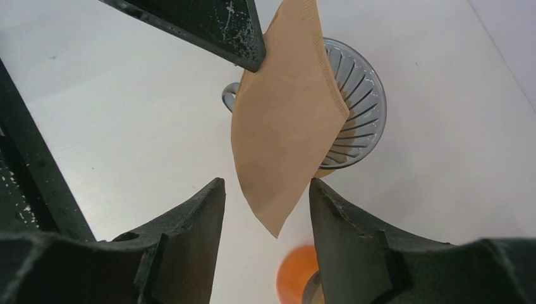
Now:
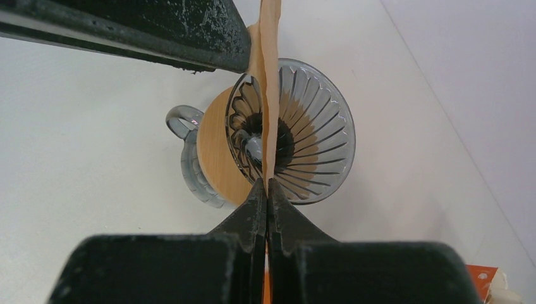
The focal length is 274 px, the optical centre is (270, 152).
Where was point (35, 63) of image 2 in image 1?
[132, 48]
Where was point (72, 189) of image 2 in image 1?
[147, 147]
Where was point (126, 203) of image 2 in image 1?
[185, 164]
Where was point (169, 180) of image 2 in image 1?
[222, 150]
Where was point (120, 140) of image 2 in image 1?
[186, 113]
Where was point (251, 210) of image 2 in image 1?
on the gripper
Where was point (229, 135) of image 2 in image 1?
hidden
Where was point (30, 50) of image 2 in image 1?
[130, 38]
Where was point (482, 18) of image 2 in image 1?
out of view
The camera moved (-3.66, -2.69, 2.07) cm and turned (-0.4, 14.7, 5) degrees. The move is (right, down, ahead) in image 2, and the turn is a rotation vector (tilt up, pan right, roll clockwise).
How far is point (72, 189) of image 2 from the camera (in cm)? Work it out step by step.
Match in image 1: (147, 147)
Lens distortion: small
Corrected for the turn = (147, 147) rotated by (0.4, -14.7, -5) degrees = (49, 160)
Shift in y = 160 - 189 = -29 px
Pixels from centre = 160 - 152 = 8 px
Depth = (focal length · move down - pixels from centre · move ahead) / shift = (274 · (-2.69) - 8 · 2.07) / (-29) = (-737.06 - 16.56) / (-29) = -753.62 / (-29) = 26.0 cm
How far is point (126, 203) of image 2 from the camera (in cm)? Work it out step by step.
Match in image 1: (185, 164)
Lens distortion: small
Corrected for the turn = (185, 164) rotated by (0.4, -14.7, -5) degrees = (101, 175)
Shift in y = 175 - 203 = -28 px
Pixels from centre = 175 - 152 = 23 px
Depth = (focal length · move down - pixels from centre · move ahead) / shift = (274 · (-2.69) - 23 · 2.07) / (-28) = (-737.06 - 47.61) / (-28) = -784.67 / (-28) = 28.0 cm
